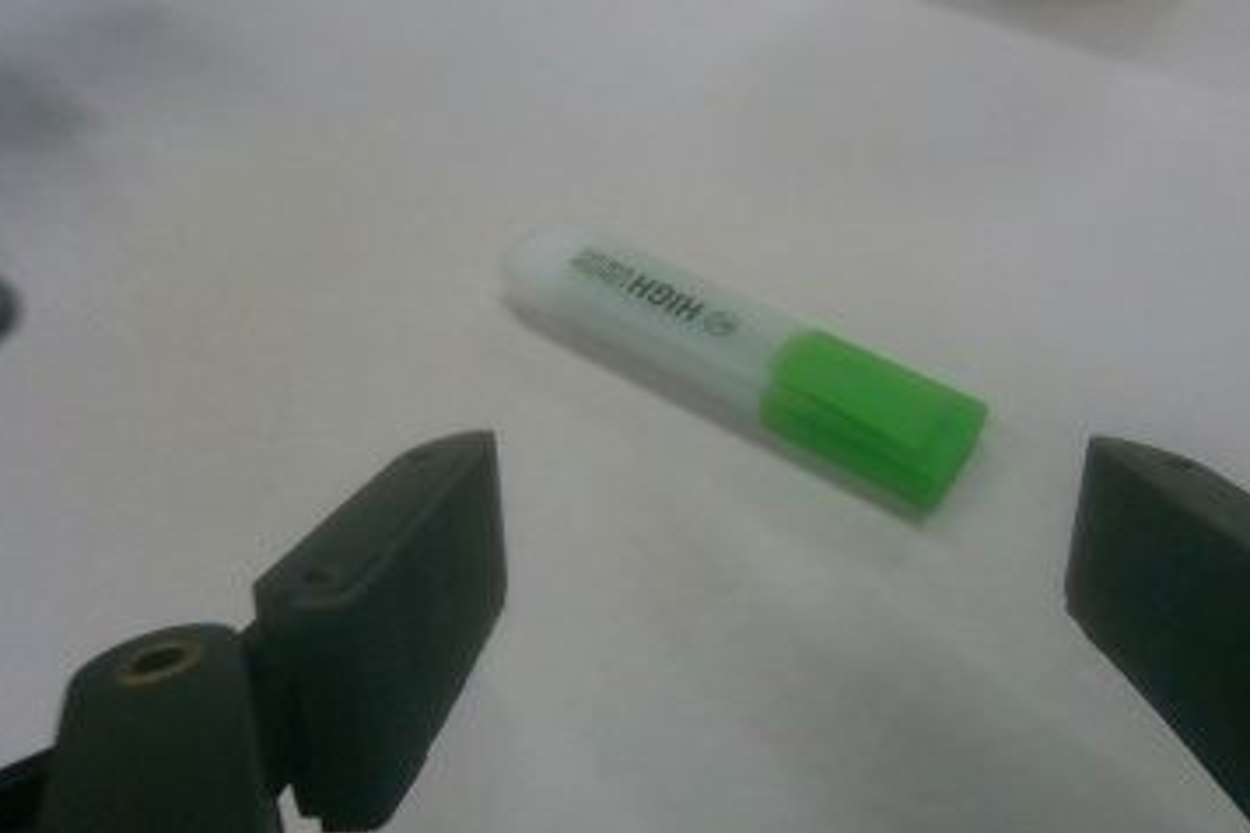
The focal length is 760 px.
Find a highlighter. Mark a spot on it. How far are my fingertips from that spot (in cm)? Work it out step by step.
Where the fingertips would meet: at (776, 464), depth ≈ 11.2 cm
Highlighter: at (747, 369), depth ≈ 16.5 cm
Forward = object depth - fingertip depth = 16.5 - 11.2 = 5.3 cm
Right of the fingertips ≈ -0.2 cm
Down from the fingertips ≈ -1.7 cm
Total distance = √(forward² + right² + down²) = √(5.3² + (-0.2)² + (-1.7)²) = 5.6 cm
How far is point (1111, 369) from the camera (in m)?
0.169
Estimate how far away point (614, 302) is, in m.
0.179
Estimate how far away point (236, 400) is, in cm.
19.0
